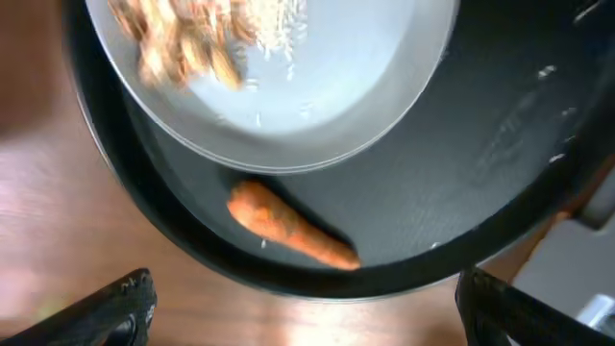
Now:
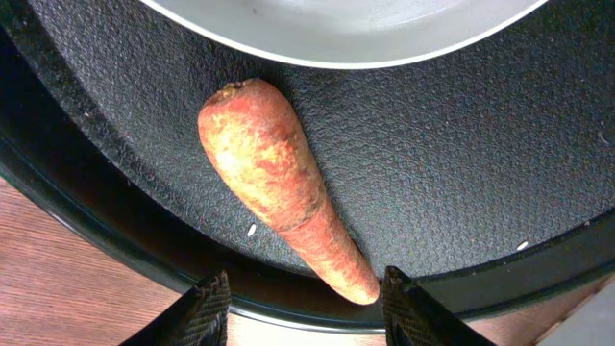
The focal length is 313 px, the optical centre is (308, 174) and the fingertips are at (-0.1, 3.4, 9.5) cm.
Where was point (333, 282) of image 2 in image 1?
[323, 260]
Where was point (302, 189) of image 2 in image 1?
[279, 224]
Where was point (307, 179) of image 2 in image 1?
[280, 220]
